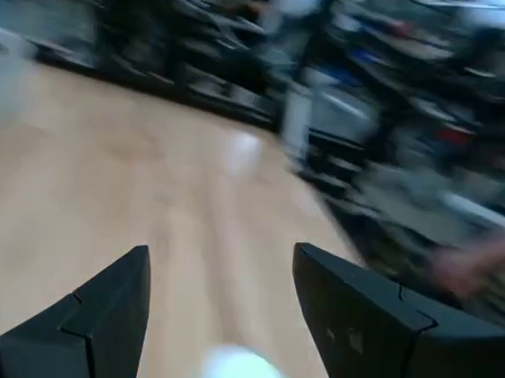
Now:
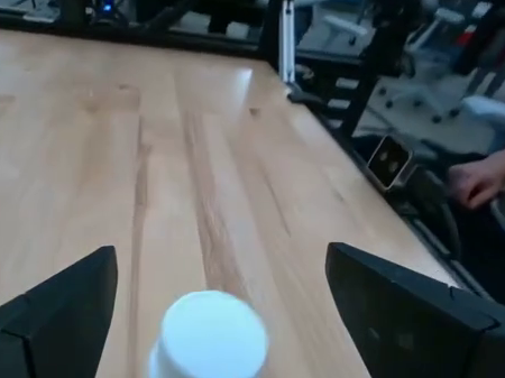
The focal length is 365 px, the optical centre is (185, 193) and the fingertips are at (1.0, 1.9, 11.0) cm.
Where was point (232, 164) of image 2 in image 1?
[240, 226]
